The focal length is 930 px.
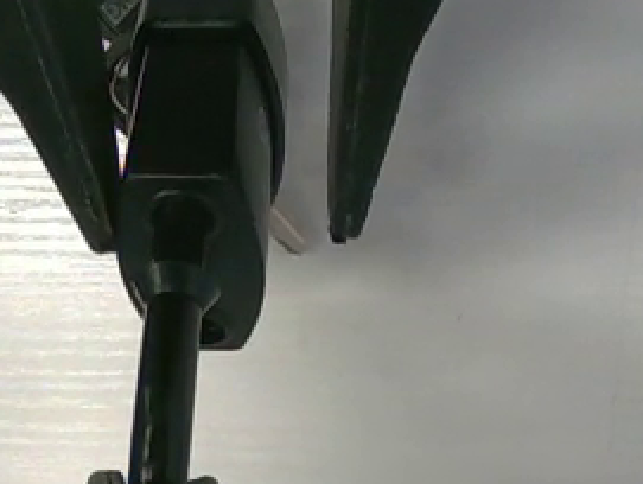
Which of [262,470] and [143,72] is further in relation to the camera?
[262,470]

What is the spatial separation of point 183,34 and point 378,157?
38mm

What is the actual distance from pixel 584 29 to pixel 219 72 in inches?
4.09

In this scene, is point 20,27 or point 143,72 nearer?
point 20,27

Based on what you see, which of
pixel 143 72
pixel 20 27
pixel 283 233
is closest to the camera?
pixel 20 27

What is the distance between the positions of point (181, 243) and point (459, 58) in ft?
0.342

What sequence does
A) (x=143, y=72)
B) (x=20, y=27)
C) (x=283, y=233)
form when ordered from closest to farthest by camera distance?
1. (x=20, y=27)
2. (x=143, y=72)
3. (x=283, y=233)

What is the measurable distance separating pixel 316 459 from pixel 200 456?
0.097 feet

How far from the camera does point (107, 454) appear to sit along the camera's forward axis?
0.757ft

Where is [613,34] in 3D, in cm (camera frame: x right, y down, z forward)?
(6.2, -4.4, 22.3)

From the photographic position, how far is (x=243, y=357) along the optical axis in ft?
0.751

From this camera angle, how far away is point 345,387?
0.758ft

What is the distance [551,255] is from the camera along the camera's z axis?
229 mm

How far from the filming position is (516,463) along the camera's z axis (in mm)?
236

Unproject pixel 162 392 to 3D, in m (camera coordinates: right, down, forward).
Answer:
(-0.023, 0.021, 0.131)

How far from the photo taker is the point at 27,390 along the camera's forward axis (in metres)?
0.228

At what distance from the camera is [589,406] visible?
235 mm

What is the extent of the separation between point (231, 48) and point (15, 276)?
0.329ft

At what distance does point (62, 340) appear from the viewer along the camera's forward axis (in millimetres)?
226

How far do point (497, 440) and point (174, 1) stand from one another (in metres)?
0.135

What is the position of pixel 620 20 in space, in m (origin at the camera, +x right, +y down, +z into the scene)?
(0.063, -0.047, 0.223)

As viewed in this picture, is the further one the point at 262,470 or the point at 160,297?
the point at 262,470

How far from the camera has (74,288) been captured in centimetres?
22.5
